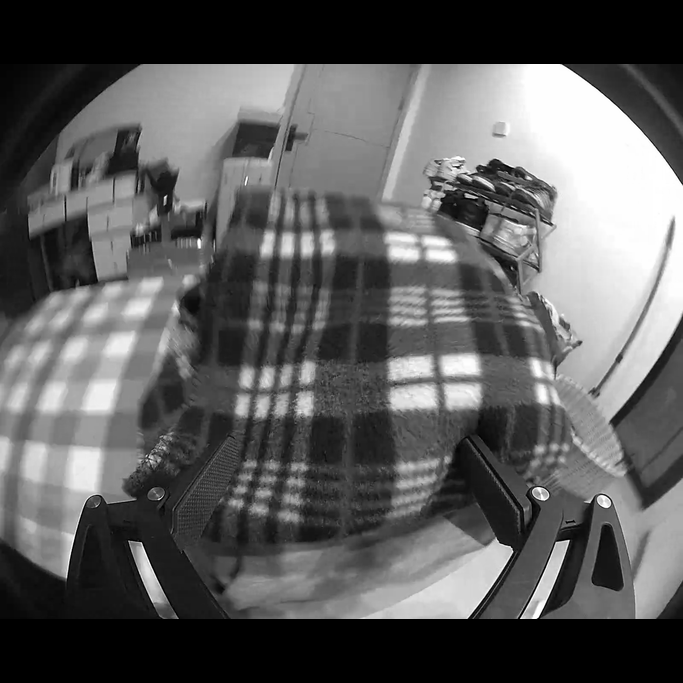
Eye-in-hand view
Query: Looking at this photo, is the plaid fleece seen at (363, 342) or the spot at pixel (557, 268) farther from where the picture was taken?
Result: the spot at pixel (557, 268)
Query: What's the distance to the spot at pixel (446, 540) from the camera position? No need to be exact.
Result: approx. 5 inches
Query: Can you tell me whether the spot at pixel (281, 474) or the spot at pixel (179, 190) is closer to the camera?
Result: the spot at pixel (281, 474)
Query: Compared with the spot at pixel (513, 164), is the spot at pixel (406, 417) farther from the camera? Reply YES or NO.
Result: NO
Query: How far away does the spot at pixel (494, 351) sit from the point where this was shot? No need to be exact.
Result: approx. 5 inches
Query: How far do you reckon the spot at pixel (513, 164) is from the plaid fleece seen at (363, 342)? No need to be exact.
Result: approx. 56 inches
